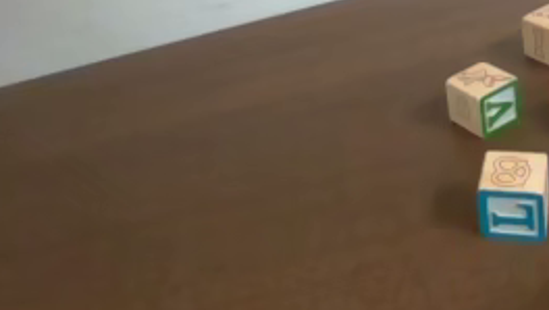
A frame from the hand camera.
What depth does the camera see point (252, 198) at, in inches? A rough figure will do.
16
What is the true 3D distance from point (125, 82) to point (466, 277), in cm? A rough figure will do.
37
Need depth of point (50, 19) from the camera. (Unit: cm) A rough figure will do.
61
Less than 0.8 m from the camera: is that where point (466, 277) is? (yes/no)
Yes.
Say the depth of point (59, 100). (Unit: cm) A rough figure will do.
59
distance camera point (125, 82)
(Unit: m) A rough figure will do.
0.59
